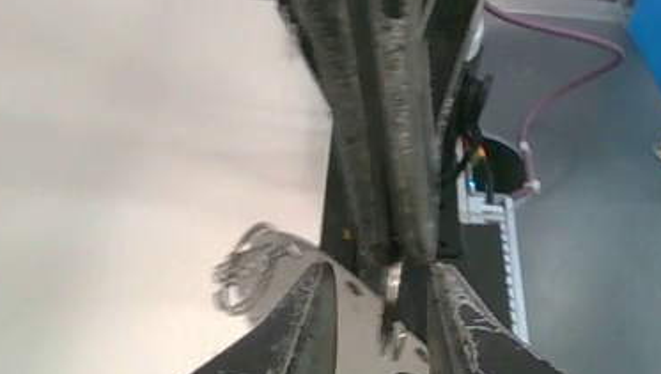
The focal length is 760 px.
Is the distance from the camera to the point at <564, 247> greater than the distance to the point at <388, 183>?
Yes
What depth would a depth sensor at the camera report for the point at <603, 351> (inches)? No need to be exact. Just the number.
22
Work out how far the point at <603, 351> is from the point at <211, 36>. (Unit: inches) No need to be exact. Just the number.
19
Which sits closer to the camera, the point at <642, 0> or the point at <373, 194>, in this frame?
point at <373, 194>
